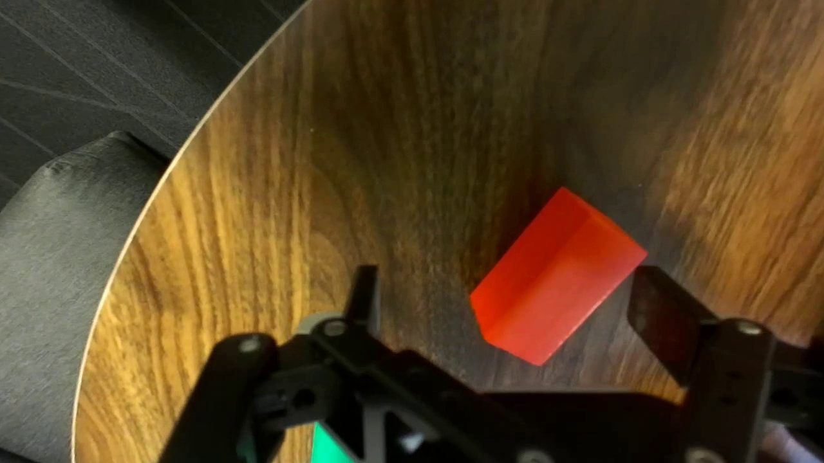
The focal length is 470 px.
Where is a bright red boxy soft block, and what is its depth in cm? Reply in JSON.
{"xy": [573, 254], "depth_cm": 16.0}
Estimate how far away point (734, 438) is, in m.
0.073
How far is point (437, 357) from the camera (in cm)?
21.4
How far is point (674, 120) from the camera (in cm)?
17.5
